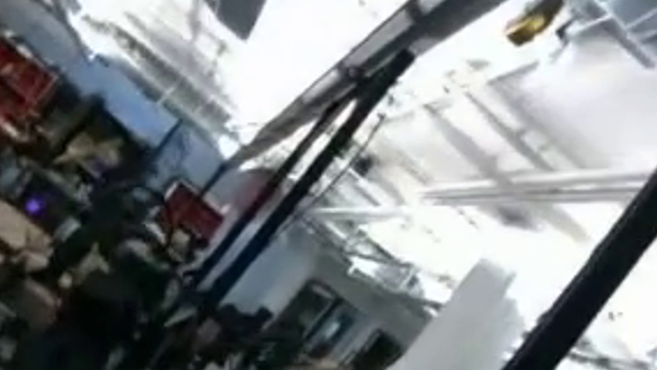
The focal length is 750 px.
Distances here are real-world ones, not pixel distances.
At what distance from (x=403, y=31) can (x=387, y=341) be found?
2490 mm

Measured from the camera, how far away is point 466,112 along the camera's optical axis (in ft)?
14.457

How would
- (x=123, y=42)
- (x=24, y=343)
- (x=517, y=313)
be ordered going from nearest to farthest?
1. (x=24, y=343)
2. (x=517, y=313)
3. (x=123, y=42)

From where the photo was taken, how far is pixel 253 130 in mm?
4948

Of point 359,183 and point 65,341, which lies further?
point 359,183

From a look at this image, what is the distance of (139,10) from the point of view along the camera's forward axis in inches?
198.44

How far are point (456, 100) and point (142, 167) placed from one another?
1.995 metres

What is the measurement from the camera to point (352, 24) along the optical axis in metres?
4.057

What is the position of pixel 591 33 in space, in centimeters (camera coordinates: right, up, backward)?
(104.0, 59.4, -319.2)

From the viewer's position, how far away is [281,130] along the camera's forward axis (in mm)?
4606

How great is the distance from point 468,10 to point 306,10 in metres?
1.825

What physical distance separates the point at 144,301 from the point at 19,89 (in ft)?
15.293

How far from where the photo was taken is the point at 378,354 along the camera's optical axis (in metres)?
4.674

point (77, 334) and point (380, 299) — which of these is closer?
point (77, 334)

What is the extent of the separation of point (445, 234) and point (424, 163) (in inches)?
19.12

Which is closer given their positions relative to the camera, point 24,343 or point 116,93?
point 24,343

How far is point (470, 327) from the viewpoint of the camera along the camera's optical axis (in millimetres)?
4620

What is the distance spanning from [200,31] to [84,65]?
31.67 inches

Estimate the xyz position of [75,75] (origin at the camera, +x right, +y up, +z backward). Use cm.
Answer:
(-167.5, 71.9, -492.2)

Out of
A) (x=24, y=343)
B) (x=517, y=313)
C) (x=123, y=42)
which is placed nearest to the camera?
(x=24, y=343)

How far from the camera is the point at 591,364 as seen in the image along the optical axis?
15.007 ft

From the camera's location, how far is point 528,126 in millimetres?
4159

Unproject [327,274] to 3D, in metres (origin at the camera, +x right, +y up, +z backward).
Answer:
(-0.016, -0.578, -4.810)
